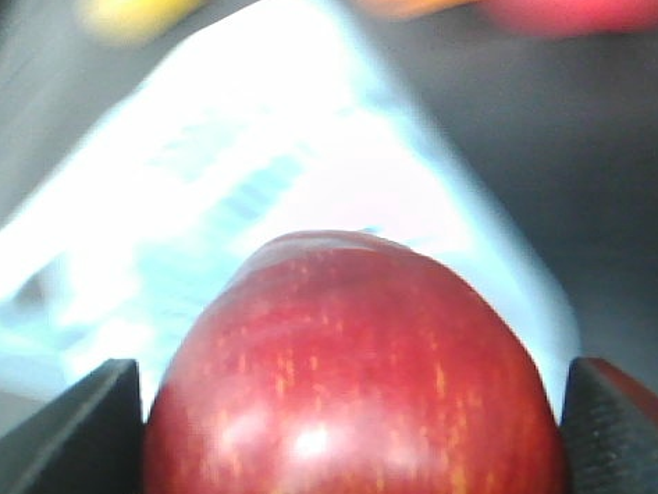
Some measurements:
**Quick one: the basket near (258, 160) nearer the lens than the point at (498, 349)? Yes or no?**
No.

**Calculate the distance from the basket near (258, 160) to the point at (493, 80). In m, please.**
0.142

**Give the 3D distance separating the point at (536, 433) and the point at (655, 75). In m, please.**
0.268

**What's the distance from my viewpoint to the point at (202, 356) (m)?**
0.113

